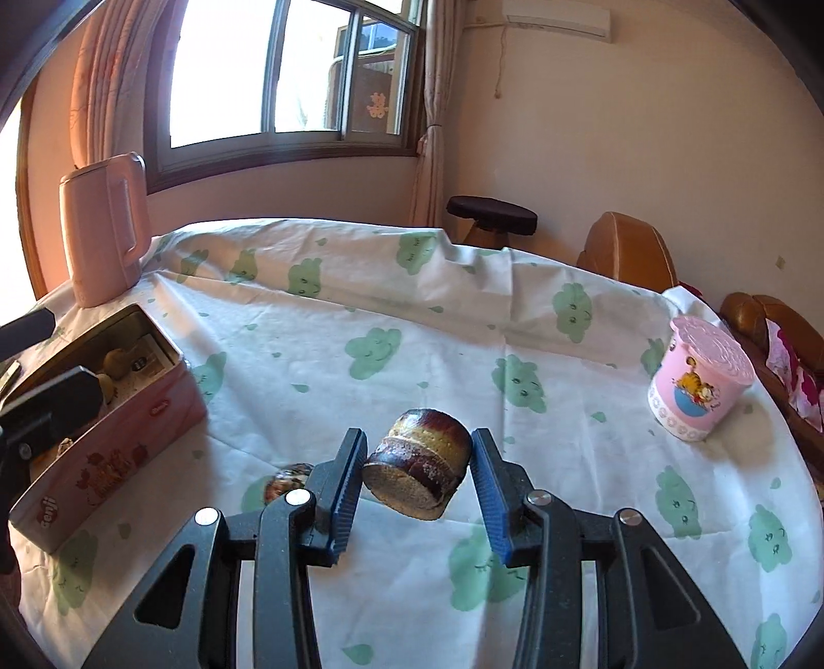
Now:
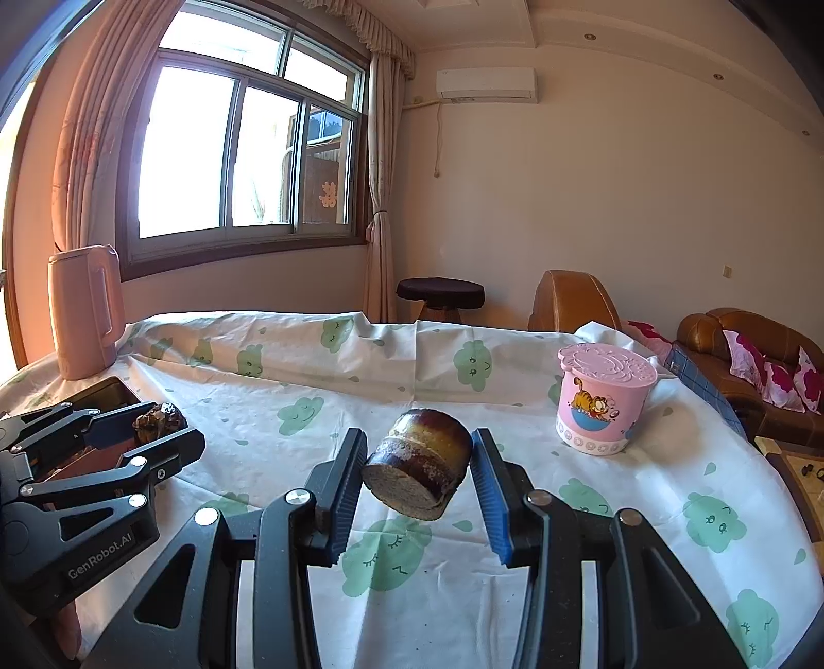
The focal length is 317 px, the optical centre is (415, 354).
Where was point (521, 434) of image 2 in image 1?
[621, 404]
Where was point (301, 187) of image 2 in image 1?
[351, 95]
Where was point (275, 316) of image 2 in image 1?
[337, 225]
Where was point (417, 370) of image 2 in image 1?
[513, 309]
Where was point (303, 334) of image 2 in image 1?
[374, 249]
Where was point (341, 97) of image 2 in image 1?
[397, 10]
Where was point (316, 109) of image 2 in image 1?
[370, 20]
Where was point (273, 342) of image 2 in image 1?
[335, 257]
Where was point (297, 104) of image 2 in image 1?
[349, 14]
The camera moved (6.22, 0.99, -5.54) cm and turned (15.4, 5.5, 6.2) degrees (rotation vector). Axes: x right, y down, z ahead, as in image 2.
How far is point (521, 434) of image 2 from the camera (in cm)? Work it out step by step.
Match in image 1: (621, 404)
Lens distortion: too large to triangulate
Estimated depth ~ 29.0 cm
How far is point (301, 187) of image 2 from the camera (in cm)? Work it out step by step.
Match in image 1: (351, 95)
Lens distortion: too large to triangulate
Estimated depth ~ 164.2 cm
